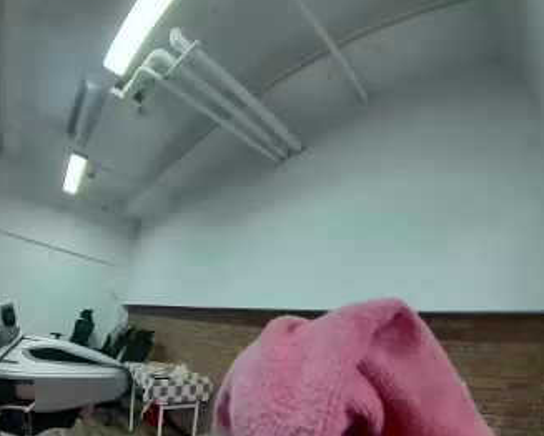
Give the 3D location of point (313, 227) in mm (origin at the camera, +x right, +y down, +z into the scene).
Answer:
(279, 57, 1692)

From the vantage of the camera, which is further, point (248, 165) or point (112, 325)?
point (112, 325)

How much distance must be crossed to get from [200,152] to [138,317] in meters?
2.642

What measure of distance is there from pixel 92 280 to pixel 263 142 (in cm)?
366.8

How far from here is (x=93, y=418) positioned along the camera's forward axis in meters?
1.753

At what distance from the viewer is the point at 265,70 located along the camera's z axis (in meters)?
1.985

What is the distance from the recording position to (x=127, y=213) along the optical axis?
14.406 feet

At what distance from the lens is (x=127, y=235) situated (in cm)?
434.4

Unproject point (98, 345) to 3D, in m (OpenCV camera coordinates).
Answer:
(-2.921, 1.904, 3.323)

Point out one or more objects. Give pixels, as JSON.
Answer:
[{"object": "cloth", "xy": [313, 435]}]

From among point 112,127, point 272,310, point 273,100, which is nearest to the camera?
point 272,310

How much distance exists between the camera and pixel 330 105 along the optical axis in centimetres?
212.5

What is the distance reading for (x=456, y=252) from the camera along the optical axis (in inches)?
40.25

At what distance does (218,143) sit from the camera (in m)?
2.755

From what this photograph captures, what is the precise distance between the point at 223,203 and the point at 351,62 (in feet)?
5.570

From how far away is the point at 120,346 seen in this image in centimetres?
269.2

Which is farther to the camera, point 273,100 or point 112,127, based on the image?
point 112,127

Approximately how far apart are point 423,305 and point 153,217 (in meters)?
4.140
